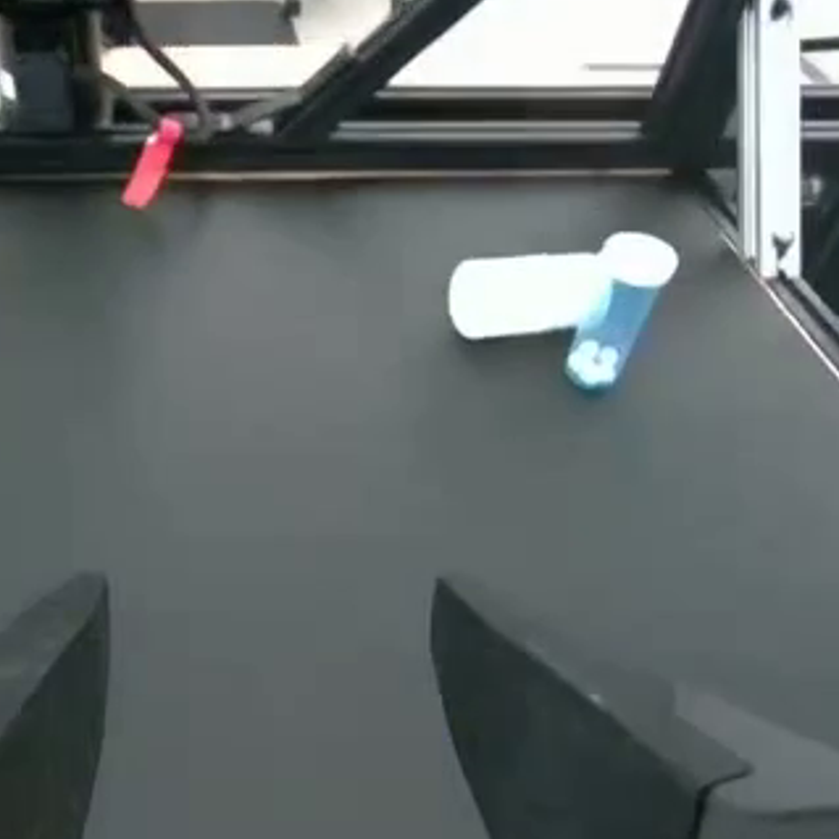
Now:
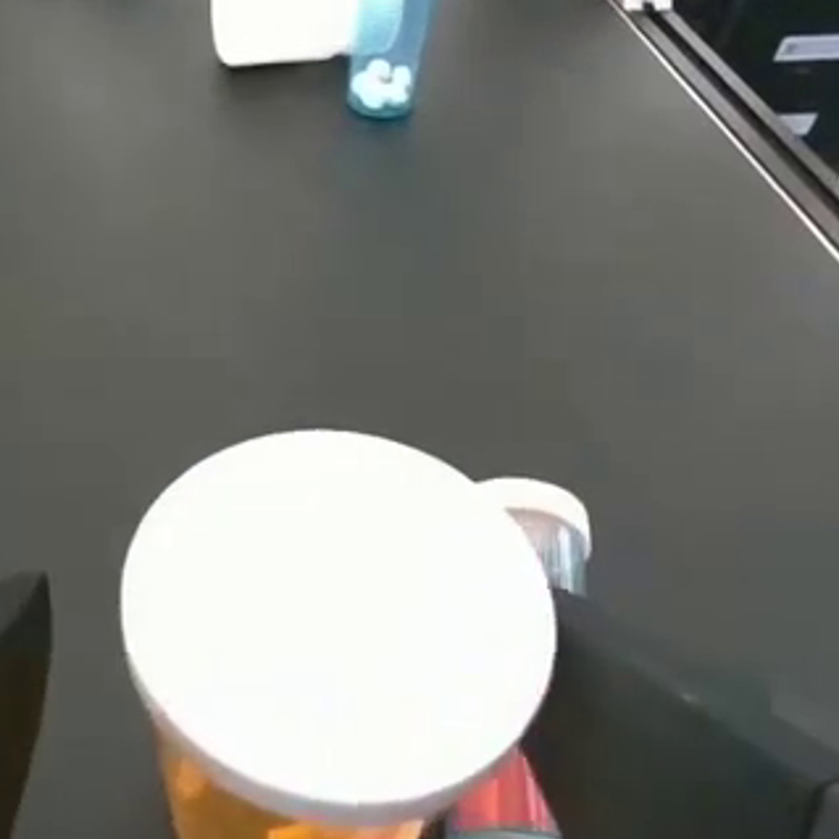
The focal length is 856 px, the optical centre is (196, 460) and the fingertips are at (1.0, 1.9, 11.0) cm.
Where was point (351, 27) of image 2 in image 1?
[563, 309]
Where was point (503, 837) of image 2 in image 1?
out of view
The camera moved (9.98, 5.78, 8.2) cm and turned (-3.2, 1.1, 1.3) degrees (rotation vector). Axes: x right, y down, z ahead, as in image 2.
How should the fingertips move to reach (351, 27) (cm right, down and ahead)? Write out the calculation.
Match in image 1: (563, 309)
Lens distortion: small
With the camera's turn undone = (563, 309) rotated by (3.2, -1.1, -1.3) degrees = (544, 252)
Disparity in y = 252 - 27 = 225 px
Pixels from centre = 252 - 460 = -208 px
Depth = (focal length · move down - pixels from centre · move ahead) / disparity = (856 · 5.78 - (-208) · 8.2) / 225 = (4947.68 - (-1705.6)) / 225 = 6653.28 / 225 = 29.6 cm
Right of the camera = (x - centre x) · depth / focal length = (351 - 196) · 29.6 / 856 = 5.4 cm
Down from the camera = (y - centre y) · depth / focal length = (27 - 460) · 29.6 / 856 = -15.0 cm
Offset = (right, down, depth) - fingertips = (5.4, -15.0, 29.6) - (1.0, 1.9, 11.0) = (4.4, -16.9, 18.6) cm
If I closed now, would that point be between the fingertips? no
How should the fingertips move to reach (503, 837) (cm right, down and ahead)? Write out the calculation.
Match in image 1: out of view, so can't triangulate
Depth ≈ 12.2 cm
Right of the camera = (x - centre x) · depth / focal length = (503 - 196) · 12.2 / 856 = 4.4 cm
Down from the camera = (y - centre y) · depth / focal length = (837 - 460) · 12.2 / 856 = 5.4 cm
Offset = (right, down, depth) - fingertips = (4.4, 5.4, 12.2) - (1.0, 1.9, 11.0) = (3.4, 3.5, 1.2) cm
If I closed now, would that point be between the fingertips? no
